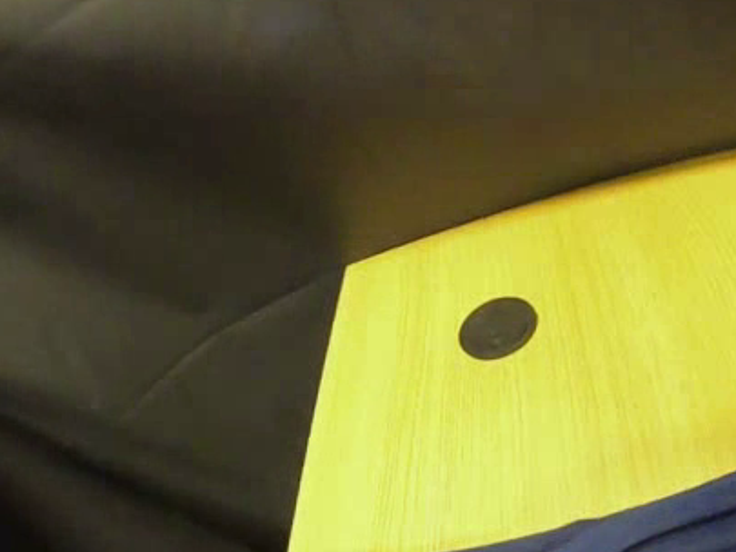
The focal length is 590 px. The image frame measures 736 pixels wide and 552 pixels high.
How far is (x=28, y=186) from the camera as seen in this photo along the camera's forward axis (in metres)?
0.386

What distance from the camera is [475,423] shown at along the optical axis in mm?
286

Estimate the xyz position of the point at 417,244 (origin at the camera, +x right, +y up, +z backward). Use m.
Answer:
(0.036, 0.028, -0.434)

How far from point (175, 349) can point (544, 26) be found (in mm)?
396

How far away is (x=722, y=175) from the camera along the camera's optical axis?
0.338 meters

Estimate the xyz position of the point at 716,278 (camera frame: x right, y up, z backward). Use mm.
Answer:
(191, 8, -282)

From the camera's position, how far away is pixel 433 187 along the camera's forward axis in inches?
15.82

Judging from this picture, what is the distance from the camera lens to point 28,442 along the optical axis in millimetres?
515

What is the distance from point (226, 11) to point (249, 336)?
0.293 m

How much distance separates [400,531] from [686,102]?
34.3cm

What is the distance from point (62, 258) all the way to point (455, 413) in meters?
0.338

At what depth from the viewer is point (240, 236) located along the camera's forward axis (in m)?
0.428

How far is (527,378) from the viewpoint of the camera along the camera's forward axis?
0.959 feet

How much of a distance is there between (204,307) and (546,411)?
0.295m

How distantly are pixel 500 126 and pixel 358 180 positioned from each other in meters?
0.104

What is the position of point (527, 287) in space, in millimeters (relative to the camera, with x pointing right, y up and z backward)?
(97, -6, -346)

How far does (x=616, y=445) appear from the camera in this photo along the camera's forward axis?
235 millimetres

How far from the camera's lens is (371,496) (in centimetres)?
28.0

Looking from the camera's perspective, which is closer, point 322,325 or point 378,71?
point 378,71

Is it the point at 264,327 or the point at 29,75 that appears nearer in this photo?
the point at 29,75

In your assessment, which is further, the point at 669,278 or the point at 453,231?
the point at 453,231
